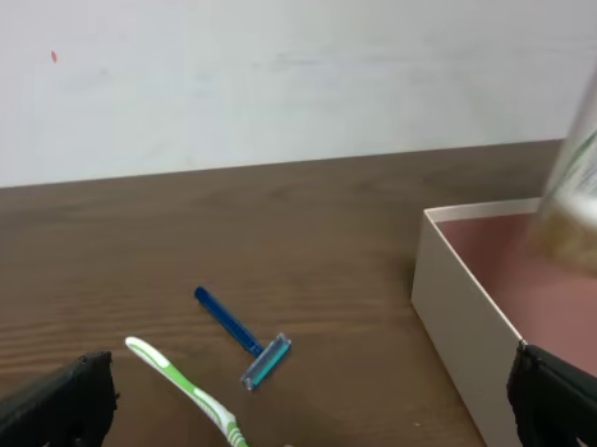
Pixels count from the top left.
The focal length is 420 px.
How far does point x=408, y=279 lie from the point of view of this shot? Tell me briefly. Roughly 386mm.
How far does point x=422, y=169 lie from the point of view of this shot? Tell me briefly. Roughly 589mm.
How far does point x=239, y=433 lie from the point of view of this shot? Tell me briefly. Roughly 252mm.
How far does point x=551, y=115 lie from the point of view of this shot? Tell me briefly. Roughly 645mm.
How far does point x=194, y=245 lie from the point of view of this shot? Tell me briefly. Roughly 442mm.
How far does point x=179, y=175 lie from the point of view of this shot? Tell me briefly. Roughly 595mm.
